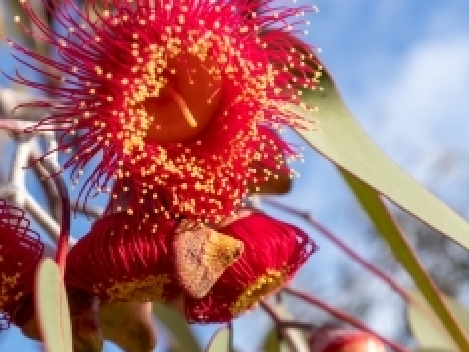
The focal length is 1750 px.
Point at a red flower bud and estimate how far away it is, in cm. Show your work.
Position in the image: (253, 267)
Edges: (201, 321), (291, 223)
Apparent size = sqrt((291 - 201)**2 + (321 - 223)**2) = 133 px
Actual size ~ 2.5 cm
Distance from the camera = focal length * actual size / apparent size = 1750 * 2.5 / 133 = 32.9 cm
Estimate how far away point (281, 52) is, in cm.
33.8
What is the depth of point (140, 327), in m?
0.34
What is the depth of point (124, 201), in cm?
31.6
